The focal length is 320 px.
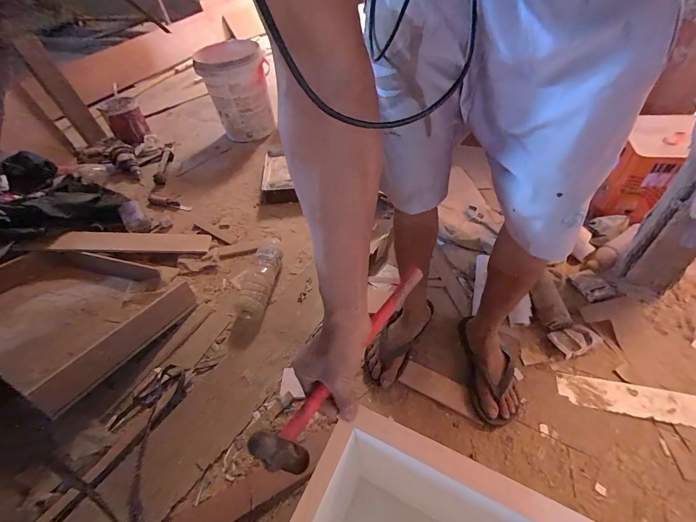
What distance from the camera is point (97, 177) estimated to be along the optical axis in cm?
136.9

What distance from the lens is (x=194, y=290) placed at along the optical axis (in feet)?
3.373

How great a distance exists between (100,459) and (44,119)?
167.6cm

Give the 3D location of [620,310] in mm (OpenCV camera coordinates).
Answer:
(739, 136, 878)

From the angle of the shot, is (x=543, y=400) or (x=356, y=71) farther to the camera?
(x=543, y=400)

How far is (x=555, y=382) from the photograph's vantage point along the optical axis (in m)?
0.792

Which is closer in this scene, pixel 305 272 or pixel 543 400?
pixel 543 400

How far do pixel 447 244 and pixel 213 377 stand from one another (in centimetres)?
81.6

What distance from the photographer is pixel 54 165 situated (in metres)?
1.478

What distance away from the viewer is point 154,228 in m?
1.255

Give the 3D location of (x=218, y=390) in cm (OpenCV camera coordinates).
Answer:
(-34.2, 34.4, 85.5)

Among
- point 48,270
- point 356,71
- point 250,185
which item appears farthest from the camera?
point 250,185

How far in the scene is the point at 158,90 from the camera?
208.7 cm

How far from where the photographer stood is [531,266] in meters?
0.686

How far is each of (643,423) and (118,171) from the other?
79.81 inches

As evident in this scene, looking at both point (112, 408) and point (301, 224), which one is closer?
point (112, 408)

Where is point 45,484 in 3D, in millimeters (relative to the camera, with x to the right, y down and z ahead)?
(-656, 485, 701)

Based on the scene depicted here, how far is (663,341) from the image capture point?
0.844 metres

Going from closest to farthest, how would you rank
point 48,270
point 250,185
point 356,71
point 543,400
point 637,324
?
1. point 356,71
2. point 543,400
3. point 637,324
4. point 48,270
5. point 250,185

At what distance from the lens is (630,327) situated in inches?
33.74

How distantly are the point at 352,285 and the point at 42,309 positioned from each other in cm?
106.8

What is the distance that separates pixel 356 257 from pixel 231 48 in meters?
1.496

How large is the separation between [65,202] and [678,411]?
1.846 meters
